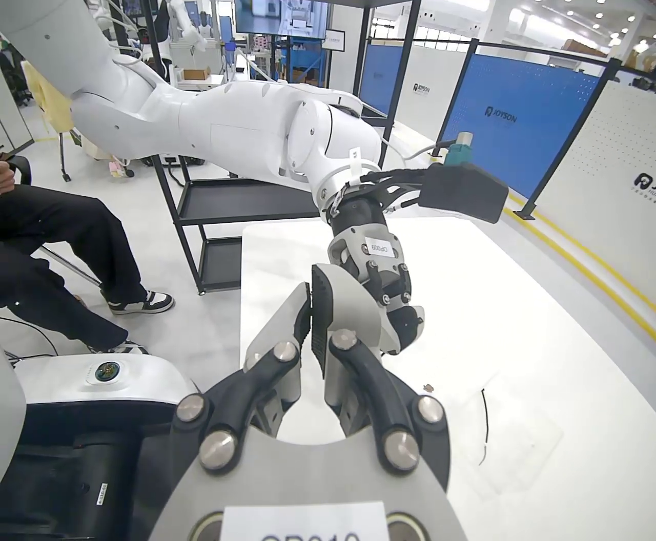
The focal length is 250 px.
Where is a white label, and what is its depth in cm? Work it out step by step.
Position in the image: (342, 521)
Edges: (223, 521), (386, 521)
Size in pixels = 386 - 223 = 163 px
Physical size ≈ 3.1 cm
Distance from the camera = focal length * physical size / size in pixels = 250 * 3.1 / 163 = 4.8 cm
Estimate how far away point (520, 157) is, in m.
1.577
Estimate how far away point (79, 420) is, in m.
0.509
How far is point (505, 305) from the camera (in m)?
0.439
